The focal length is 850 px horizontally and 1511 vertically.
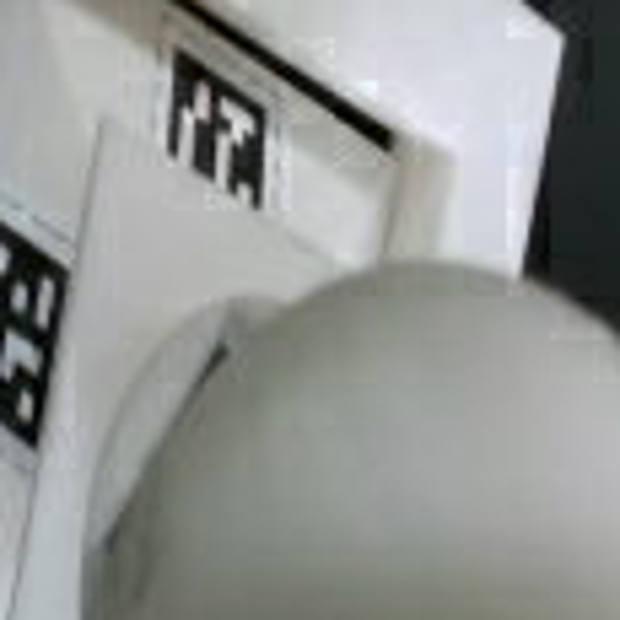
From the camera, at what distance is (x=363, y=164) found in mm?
184

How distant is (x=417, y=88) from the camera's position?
169 millimetres

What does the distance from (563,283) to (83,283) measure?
14.3cm

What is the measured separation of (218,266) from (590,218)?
0.433ft

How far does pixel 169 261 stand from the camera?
0.12 m

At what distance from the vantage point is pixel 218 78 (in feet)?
0.56

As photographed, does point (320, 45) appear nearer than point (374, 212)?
Yes

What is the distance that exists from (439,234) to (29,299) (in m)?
0.08

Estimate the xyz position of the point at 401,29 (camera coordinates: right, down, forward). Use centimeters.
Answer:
(1.8, -3.0, 16.6)

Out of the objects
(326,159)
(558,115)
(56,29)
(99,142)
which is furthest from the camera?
(558,115)

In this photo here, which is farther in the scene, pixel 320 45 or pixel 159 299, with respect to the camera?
pixel 320 45

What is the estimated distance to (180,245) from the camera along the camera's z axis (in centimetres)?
11.9

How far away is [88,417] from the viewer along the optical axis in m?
0.12

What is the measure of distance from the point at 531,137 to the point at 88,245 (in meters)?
0.10

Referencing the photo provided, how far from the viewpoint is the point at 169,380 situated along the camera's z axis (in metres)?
0.11

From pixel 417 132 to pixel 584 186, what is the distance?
0.07m

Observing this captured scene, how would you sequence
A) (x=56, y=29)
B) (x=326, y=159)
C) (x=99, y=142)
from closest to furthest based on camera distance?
(x=99, y=142), (x=56, y=29), (x=326, y=159)

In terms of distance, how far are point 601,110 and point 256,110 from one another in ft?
0.32

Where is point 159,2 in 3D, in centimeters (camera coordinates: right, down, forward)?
(-2.9, -3.3, 16.5)

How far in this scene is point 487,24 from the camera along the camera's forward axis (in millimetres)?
173

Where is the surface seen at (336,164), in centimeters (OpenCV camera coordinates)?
(0.6, -1.7, 18.1)

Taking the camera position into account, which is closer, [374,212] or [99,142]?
[99,142]

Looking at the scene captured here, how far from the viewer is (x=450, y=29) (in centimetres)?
17.0
